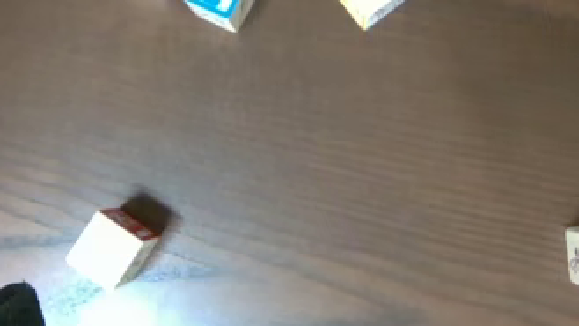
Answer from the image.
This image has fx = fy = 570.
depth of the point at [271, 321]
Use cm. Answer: The point at [271, 321] sits about 32 cm away.
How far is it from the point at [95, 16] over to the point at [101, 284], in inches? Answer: That's roughly 6 in.
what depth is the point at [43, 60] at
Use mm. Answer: Close to 339 mm.
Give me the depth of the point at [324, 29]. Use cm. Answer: Its depth is about 33 cm.
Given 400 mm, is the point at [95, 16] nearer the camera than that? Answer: yes
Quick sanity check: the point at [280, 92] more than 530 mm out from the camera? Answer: no
